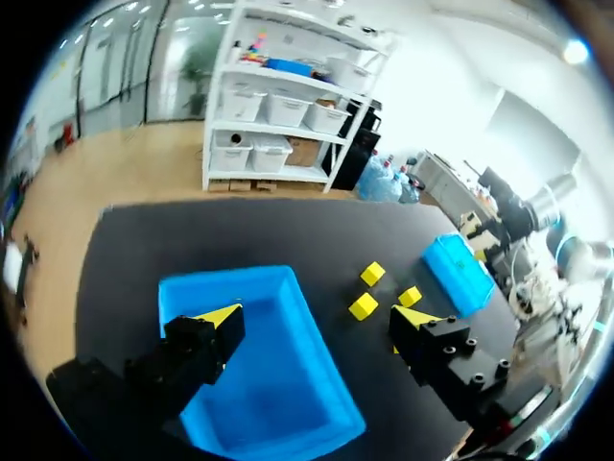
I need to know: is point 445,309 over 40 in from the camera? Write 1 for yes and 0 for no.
0
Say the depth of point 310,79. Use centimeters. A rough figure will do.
106 cm
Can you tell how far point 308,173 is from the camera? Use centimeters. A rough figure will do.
175 cm
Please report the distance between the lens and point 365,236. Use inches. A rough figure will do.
18 in
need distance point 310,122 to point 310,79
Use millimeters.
388 mm
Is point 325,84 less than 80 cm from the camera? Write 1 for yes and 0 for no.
0
